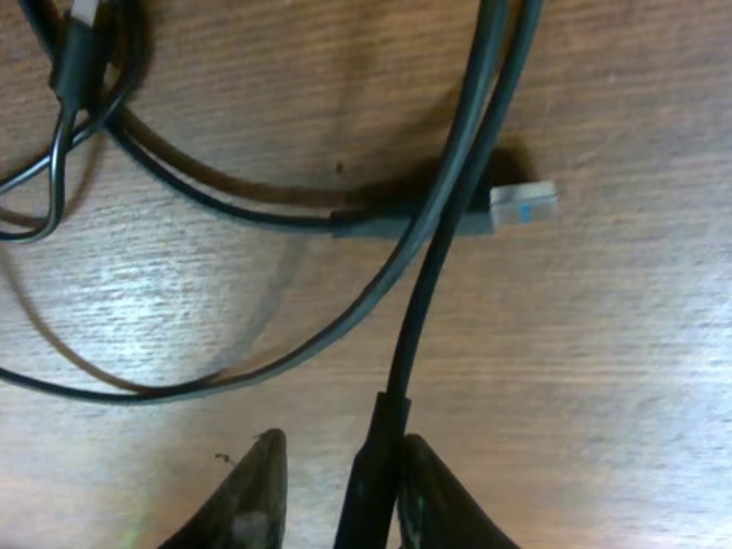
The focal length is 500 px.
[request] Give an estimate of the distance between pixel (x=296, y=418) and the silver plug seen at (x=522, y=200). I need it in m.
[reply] 0.103
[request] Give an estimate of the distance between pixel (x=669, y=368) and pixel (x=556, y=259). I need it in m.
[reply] 0.043
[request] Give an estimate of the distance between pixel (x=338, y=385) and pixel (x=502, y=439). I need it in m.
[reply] 0.052
